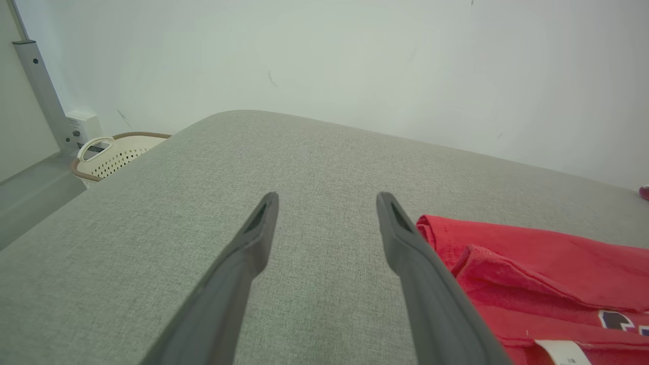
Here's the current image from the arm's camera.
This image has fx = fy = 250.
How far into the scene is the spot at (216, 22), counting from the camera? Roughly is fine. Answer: 543 mm.
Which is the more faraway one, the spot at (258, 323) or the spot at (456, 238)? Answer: The spot at (456, 238).
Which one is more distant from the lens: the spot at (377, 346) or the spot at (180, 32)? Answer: The spot at (180, 32).
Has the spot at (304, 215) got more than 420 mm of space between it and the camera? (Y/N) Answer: N.
